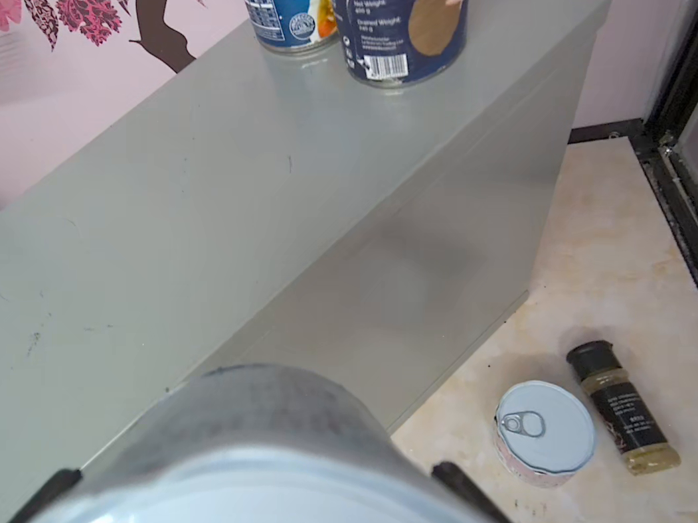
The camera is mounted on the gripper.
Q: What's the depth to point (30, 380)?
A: 20.9 centimeters
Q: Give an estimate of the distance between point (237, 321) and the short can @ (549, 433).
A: 34.1 centimeters
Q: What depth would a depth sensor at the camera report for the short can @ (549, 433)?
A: 44.3 centimeters
